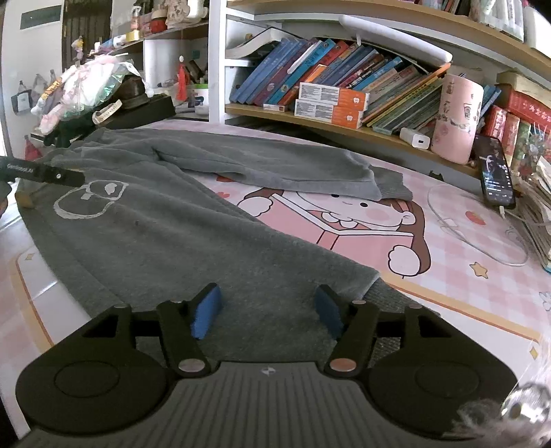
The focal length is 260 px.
<question>Going by depth from the camera, is the spot at 210,355 the nearer one relative to the spot at 251,201?
1: Yes
2: No</question>
<answer>1</answer>
<question>Going by depth from the camera, is the spot at 424,203 the nearer one relative to the spot at 445,188?
1: No
2: Yes</question>
<answer>2</answer>
<question>Going by depth from the camera, is the spot at 223,278 the nearer one relative to the spot at 381,169?
1: Yes
2: No</question>
<answer>1</answer>
<question>Report the point-to-point distance between the spot at 424,203 and the spot at 445,188.
1: 15.1 inches
2: 2.3 inches
3: 8.1 inches
4: 4.4 inches</question>
<answer>4</answer>
<question>Let me know the depth of the spot at 250,165.
1: 8.3 inches
2: 18.8 inches
3: 5.5 inches
4: 12.5 inches</question>
<answer>4</answer>
